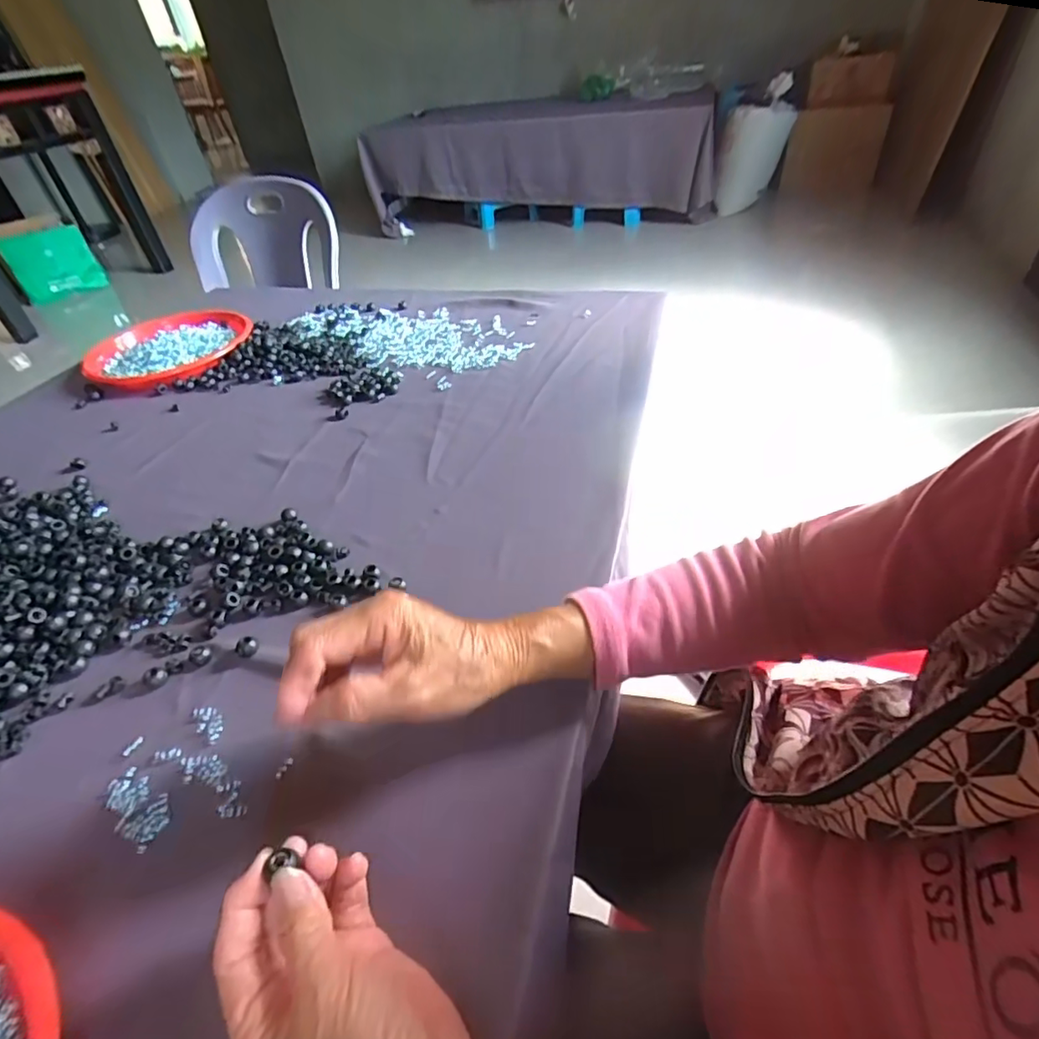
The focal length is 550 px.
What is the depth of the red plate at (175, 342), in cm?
84.0
